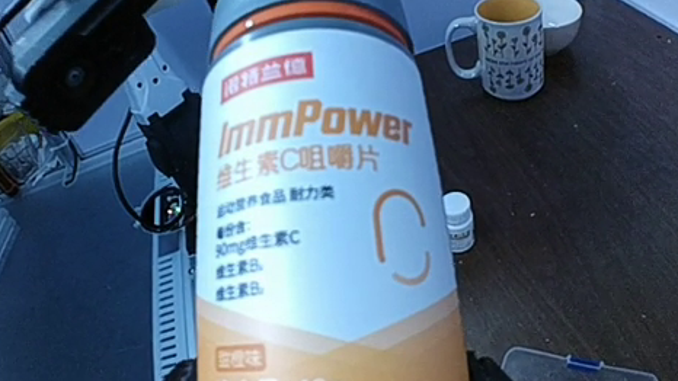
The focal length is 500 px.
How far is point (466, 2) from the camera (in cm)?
81.9
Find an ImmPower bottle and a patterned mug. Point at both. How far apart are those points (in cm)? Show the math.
ImmPower bottle: pixel (332, 358), depth ≈ 6.8 cm
Patterned mug: pixel (511, 77), depth ≈ 59.8 cm
Offset in the image plane ≈ 24.9 cm
Depth offset = 59.8 - 6.8 = 53.0 cm
Total distance = √(offset in the image plane² + depth offset²) = √(24.9² + 53.0²) = 58.6 cm
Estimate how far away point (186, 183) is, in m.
0.576
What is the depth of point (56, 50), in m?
0.143
